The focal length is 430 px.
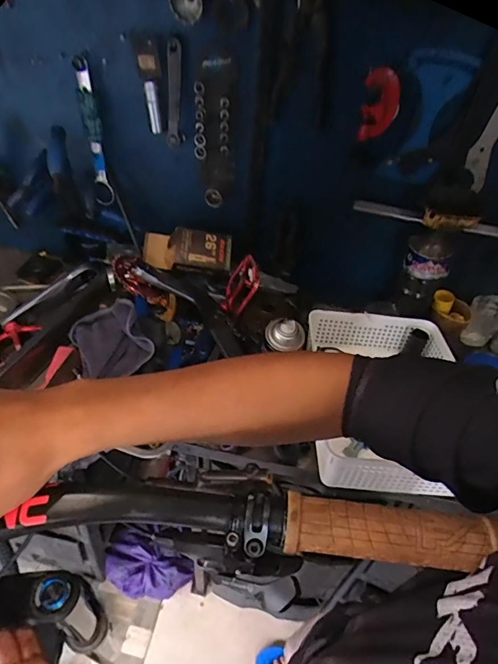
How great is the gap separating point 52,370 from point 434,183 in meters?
0.693

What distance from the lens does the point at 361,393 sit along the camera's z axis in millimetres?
333

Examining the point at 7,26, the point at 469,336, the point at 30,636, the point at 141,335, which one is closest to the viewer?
the point at 30,636

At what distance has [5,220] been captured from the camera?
980 millimetres

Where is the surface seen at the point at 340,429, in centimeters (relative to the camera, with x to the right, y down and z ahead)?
(7.9, 8.4, 36.8)

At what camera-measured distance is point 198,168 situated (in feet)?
2.545

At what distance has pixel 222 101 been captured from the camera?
2.295ft

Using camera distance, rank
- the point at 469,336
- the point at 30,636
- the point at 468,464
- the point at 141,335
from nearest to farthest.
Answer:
the point at 468,464
the point at 30,636
the point at 141,335
the point at 469,336

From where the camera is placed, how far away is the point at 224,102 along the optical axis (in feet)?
2.290

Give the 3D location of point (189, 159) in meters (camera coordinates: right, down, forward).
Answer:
(-0.108, -0.312, 0.773)

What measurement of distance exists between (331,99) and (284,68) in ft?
0.279

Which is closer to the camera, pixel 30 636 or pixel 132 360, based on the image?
pixel 30 636

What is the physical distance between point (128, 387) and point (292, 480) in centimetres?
47.4

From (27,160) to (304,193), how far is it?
1.889 feet

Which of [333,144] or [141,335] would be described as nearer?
[141,335]

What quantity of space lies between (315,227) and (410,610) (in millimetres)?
676

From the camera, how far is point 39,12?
0.692 m

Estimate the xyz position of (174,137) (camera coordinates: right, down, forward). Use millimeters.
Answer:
(-129, -335, 736)

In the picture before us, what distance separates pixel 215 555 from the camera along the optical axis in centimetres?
27.9

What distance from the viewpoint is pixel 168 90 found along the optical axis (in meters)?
0.710

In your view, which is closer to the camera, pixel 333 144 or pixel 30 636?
pixel 30 636

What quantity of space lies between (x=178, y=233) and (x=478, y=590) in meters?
0.761

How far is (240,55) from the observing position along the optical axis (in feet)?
2.161
